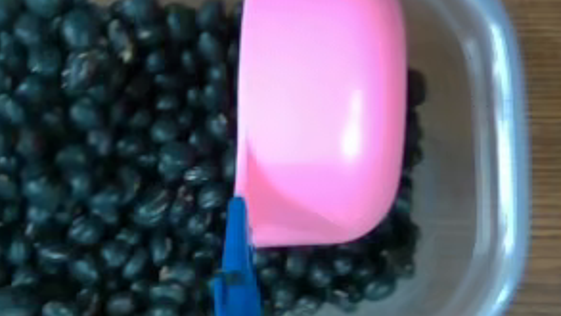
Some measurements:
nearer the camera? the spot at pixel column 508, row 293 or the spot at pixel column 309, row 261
the spot at pixel column 508, row 293
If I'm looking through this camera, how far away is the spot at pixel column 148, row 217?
16.2 centimeters
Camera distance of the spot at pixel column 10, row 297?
14.9 centimeters
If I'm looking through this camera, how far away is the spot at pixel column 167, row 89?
16.6 centimeters
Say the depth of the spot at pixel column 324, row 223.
13.9 centimeters
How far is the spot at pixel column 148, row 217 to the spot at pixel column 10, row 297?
3.9 centimeters
